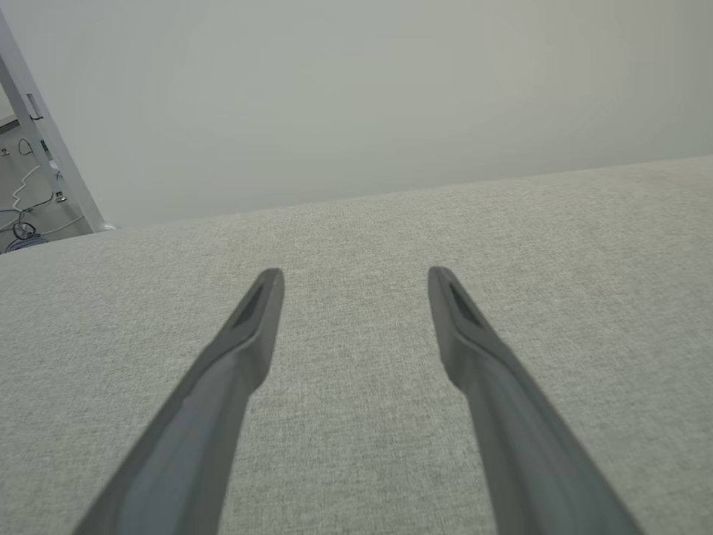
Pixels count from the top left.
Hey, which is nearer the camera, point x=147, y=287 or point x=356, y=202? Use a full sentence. Between point x=147, y=287 and point x=356, y=202, the one that comes first in depth is point x=147, y=287.
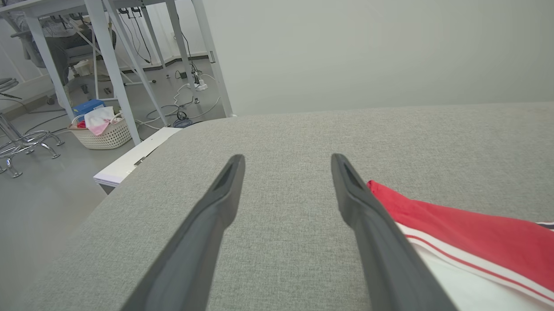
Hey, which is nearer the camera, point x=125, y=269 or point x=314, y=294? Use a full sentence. Between point x=125, y=269 and point x=314, y=294, the one that comes first in depth is point x=314, y=294.
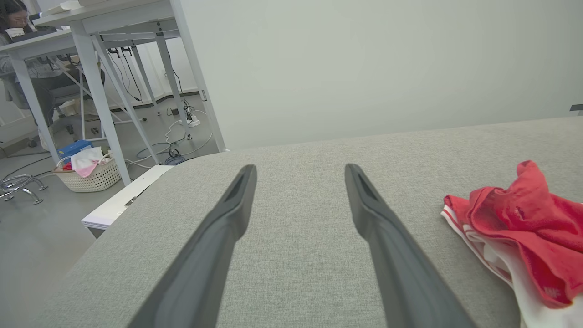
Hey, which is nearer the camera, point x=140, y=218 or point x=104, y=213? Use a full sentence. Between point x=140, y=218 and point x=104, y=213, the one that comes first in depth is point x=140, y=218.
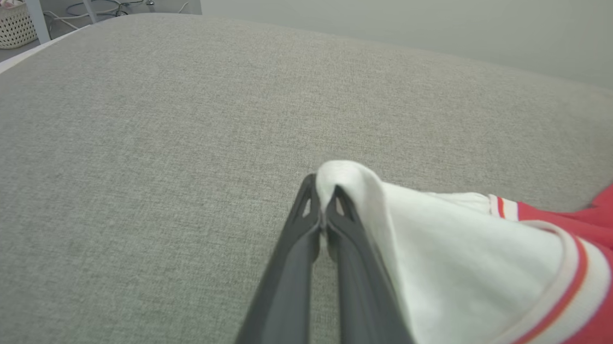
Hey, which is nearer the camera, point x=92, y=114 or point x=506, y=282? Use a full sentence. Between point x=92, y=114 and point x=506, y=282, the one that comes first in depth is point x=506, y=282.
